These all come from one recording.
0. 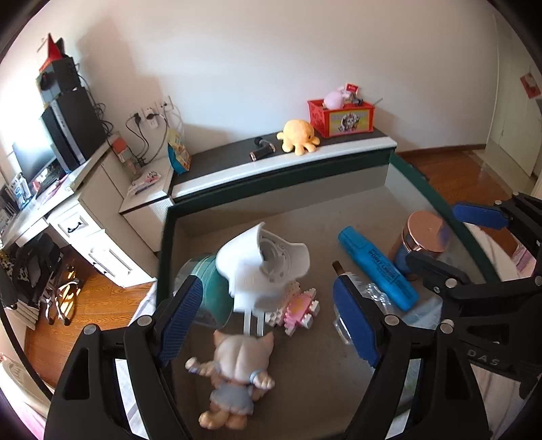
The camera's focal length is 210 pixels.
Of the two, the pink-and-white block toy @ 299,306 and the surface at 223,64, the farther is the surface at 223,64.
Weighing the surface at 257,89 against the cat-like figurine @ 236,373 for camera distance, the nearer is the cat-like figurine @ 236,373.
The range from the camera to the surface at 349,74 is 94.7 centimeters.
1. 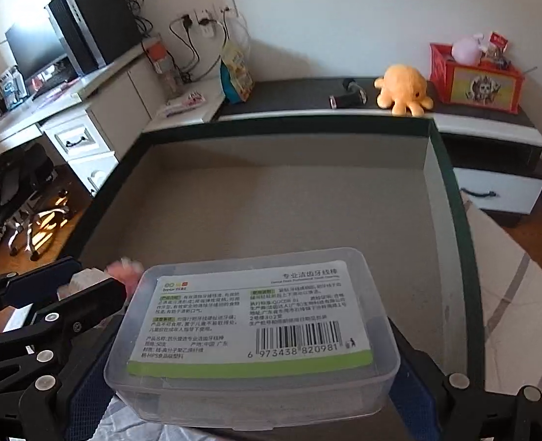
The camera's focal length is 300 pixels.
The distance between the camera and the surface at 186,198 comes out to 28.0 centimeters.
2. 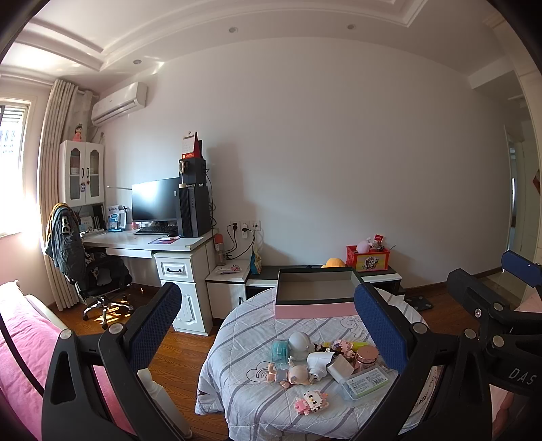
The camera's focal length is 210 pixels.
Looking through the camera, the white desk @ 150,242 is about 135.3 centimeters away.
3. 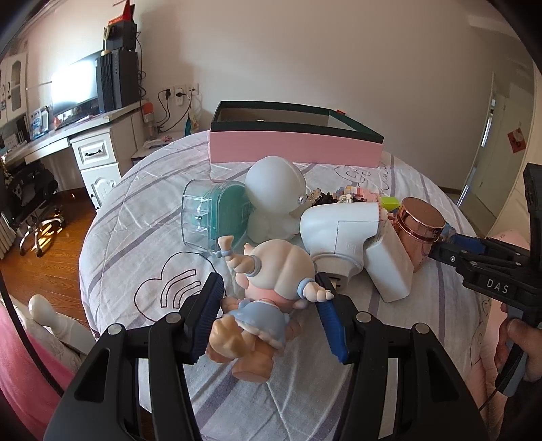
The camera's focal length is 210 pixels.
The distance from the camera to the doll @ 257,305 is 8.9 centimeters.
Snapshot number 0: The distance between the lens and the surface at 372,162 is 22.6 centimeters.
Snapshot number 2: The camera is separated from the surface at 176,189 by 142.1 centimeters.
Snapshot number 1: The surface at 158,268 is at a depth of 11.4 centimeters.
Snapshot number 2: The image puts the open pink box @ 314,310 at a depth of 52.9 centimeters.
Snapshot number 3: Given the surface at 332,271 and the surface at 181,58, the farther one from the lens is the surface at 181,58.
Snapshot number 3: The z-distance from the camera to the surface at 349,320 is 7.3 centimeters.
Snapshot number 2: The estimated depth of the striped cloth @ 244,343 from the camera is 43.8 centimeters.
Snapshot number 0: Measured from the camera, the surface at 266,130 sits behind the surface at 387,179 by 90.2 centimeters.
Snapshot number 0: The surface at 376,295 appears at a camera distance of 15.0 centimeters.
